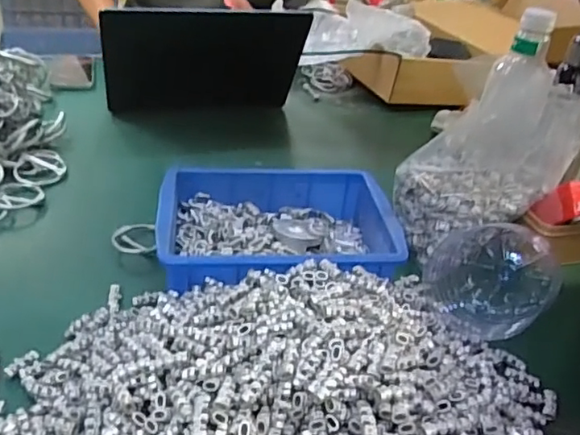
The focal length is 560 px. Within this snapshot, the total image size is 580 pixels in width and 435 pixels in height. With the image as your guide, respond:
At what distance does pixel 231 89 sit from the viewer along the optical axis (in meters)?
0.94

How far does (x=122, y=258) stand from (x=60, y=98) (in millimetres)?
446

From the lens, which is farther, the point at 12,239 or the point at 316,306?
the point at 12,239

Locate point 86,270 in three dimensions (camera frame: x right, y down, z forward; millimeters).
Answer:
(-215, 56, 595)

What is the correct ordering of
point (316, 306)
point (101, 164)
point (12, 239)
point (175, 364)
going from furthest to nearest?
point (101, 164)
point (12, 239)
point (316, 306)
point (175, 364)

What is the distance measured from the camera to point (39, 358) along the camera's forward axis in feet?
1.59

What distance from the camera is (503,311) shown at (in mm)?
573

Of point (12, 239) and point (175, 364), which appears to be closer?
point (175, 364)

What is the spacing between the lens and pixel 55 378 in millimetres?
452

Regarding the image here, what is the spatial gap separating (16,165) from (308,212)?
382 millimetres

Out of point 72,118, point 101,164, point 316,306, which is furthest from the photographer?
point 72,118

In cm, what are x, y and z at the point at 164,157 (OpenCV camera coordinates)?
(-18.0, -8.6, 81.0)

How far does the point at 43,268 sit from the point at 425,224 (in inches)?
16.42

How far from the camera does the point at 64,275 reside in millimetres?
587

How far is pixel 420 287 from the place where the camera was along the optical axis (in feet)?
1.98

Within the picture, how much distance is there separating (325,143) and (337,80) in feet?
0.71

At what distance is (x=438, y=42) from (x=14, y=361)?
3.090 ft

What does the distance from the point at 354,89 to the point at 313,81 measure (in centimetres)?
7.8

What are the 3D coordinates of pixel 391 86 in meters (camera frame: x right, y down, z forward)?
(0.176, -0.227, 0.976)

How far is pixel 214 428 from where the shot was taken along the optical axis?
36.3 cm

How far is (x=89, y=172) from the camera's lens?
752 millimetres

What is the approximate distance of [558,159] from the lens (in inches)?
24.96
